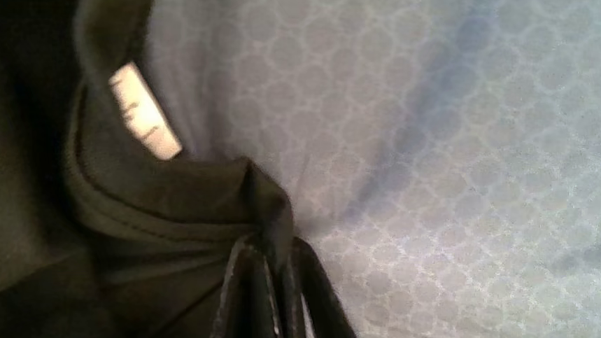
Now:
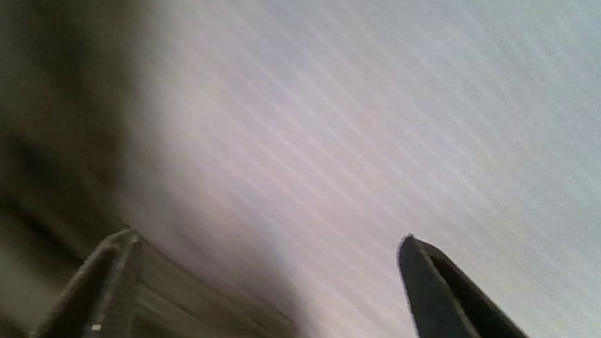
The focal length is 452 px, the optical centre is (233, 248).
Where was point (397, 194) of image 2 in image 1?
[554, 299]
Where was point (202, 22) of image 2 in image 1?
[279, 21]
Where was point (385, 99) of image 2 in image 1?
[569, 159]
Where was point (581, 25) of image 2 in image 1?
out of view
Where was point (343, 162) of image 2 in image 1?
[482, 251]
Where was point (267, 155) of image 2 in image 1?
[366, 238]
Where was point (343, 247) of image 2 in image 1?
out of view
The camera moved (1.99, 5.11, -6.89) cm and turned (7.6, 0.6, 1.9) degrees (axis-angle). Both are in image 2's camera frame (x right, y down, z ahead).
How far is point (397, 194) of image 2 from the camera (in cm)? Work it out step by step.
Match in image 1: (554, 299)
Lens distortion: small
With the camera's turn undone = (554, 299) rotated by (-7.6, -0.6, -1.9) degrees = (557, 349)
Parallax in x = 557 - 397 = 160 px
Pixels from centre = 557 - 233 = 324 px
Depth = (focal length * move right - pixels from centre * move ahead) / parallax = (452 * 1.99 - 324 * (-6.89)) / 160 = (899.48 - (-2232.36)) / 160 = 3131.84 / 160 = 19.6 cm
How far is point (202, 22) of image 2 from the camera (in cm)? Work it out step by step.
Match in image 1: (279, 21)
Lens distortion: small
With the camera's turn undone = (279, 21) rotated by (-7.6, -0.6, -1.9) degrees = (266, 91)
Parallax in y = 91 - 22 = 69 px
Pixels from centre = 91 - 248 = -157 px
Depth = (focal length * move down - pixels from centre * move ahead) / parallax = (452 * 5.11 - (-157) * (-6.89)) / 69 = (2309.72 - 1081.73) / 69 = 1227.99 / 69 = 17.8 cm
